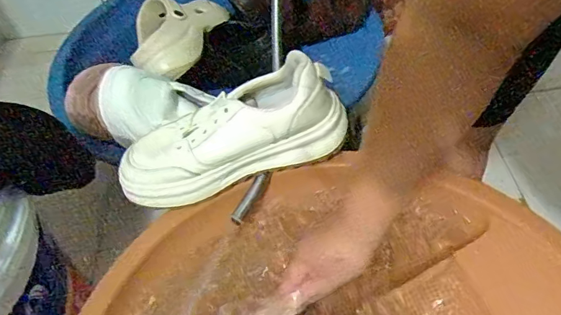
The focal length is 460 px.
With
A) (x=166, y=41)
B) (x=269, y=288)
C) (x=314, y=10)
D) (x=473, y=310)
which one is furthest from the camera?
(x=314, y=10)

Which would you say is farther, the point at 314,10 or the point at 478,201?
the point at 314,10

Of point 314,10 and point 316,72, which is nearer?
point 316,72

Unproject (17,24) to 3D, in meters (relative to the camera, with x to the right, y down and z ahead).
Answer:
(-0.613, -0.310, 1.065)

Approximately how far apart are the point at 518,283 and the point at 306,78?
274 millimetres

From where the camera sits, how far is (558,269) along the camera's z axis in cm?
41.1

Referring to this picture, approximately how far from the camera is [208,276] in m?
0.478

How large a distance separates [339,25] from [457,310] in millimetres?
578

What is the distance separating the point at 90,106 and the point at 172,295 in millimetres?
255

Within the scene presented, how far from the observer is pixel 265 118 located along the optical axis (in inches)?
17.31

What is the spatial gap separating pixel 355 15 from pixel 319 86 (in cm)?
46.5

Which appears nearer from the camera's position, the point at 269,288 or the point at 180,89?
the point at 269,288

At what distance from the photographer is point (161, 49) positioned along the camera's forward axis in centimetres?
65.7

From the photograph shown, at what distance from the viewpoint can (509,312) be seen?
1.366 feet

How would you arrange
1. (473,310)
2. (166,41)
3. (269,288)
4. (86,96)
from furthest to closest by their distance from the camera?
(166,41) → (86,96) → (269,288) → (473,310)

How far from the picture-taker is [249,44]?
2.342ft

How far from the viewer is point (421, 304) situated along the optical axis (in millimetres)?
446

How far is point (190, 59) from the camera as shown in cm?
66.3

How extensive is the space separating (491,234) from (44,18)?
3.493 feet

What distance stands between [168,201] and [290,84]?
0.589 feet

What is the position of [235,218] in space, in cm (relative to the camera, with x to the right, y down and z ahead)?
(-4.8, 6.5, 48.3)

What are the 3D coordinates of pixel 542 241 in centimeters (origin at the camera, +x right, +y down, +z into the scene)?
(24.4, 7.8, 42.6)

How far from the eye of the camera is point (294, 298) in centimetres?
47.6
